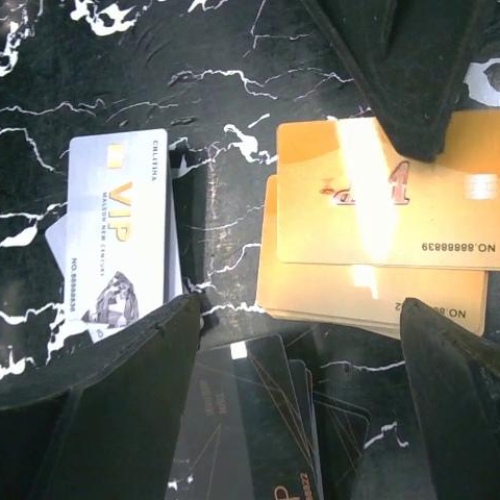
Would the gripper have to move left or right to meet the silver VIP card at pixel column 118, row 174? For the silver VIP card at pixel column 118, row 174, it's left.
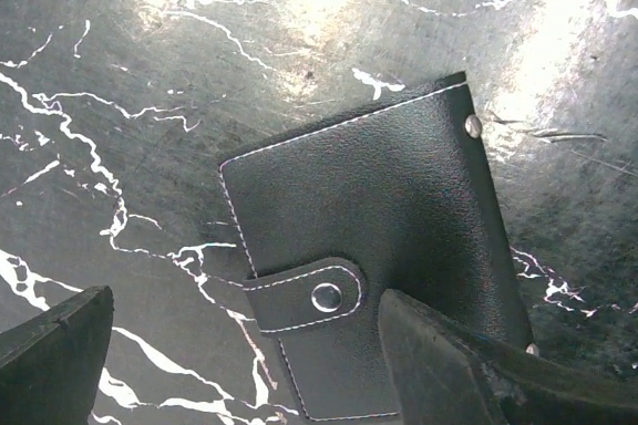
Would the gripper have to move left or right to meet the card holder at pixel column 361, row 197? For the card holder at pixel column 361, row 197, it's right.
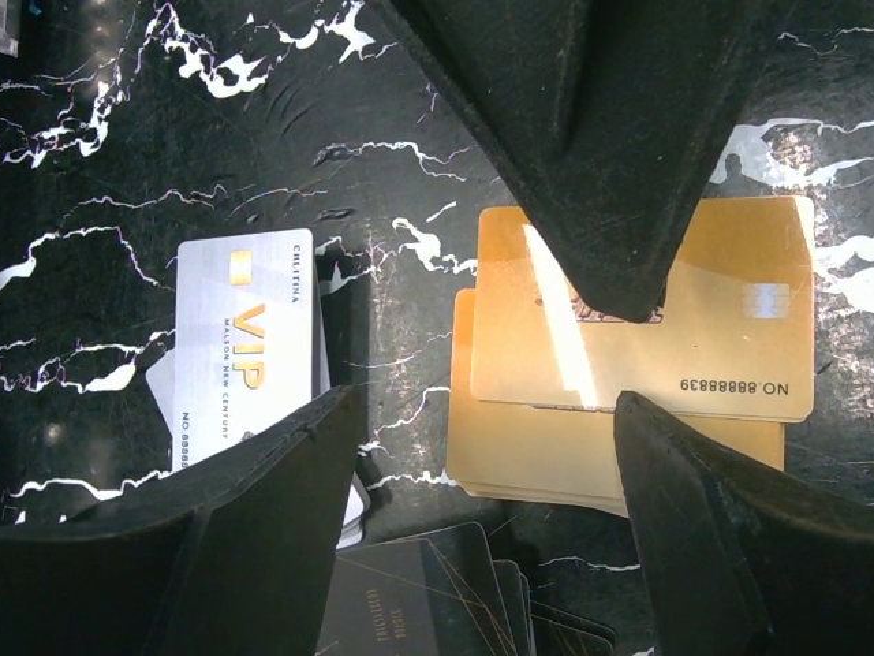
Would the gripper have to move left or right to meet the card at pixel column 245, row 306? For the card at pixel column 245, row 306, it's left.
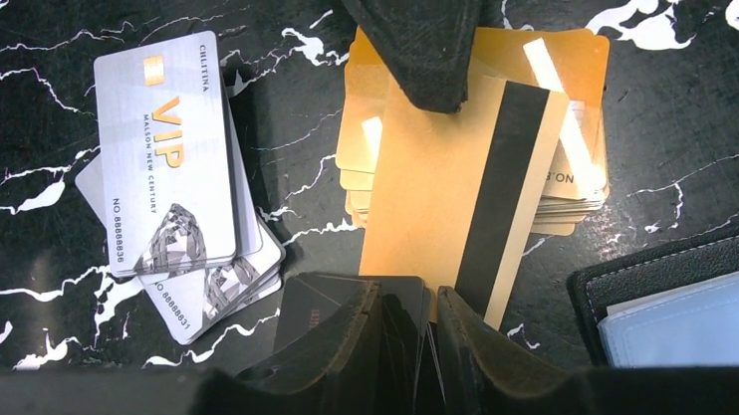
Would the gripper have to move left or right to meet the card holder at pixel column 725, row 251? For the card holder at pixel column 725, row 251, it's right.
